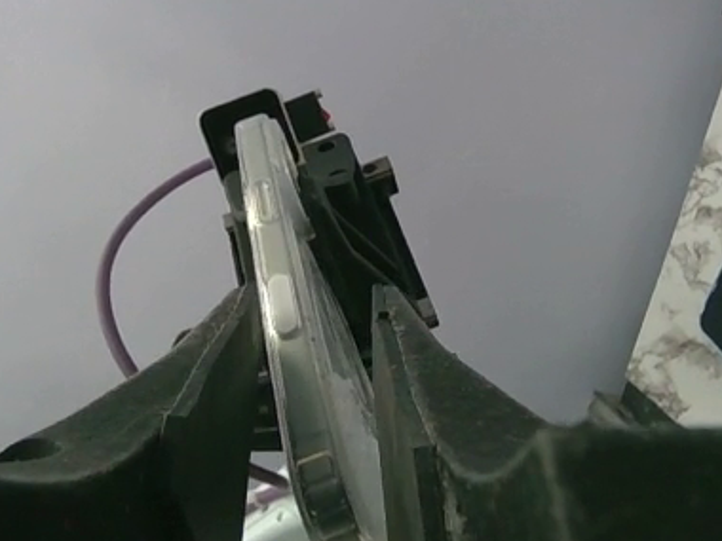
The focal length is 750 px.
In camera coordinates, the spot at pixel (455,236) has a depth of 74.8 centimeters.
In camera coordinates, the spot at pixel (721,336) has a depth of 59.8 centimeters.
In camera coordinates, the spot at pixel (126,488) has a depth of 6.2 centimeters.
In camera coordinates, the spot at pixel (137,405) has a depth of 9.0 centimeters.
